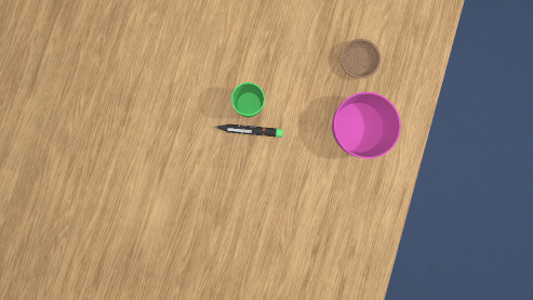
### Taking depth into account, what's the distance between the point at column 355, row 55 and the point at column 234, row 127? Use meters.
0.28 m

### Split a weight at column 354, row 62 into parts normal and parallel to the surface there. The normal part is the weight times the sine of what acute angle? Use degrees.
90°

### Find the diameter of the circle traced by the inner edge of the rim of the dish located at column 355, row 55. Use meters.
0.07 m

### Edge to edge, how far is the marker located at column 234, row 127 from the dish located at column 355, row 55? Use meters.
0.17 m

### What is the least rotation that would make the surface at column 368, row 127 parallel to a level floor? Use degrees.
0°

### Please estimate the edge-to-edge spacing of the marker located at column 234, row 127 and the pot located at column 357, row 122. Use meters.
0.09 m

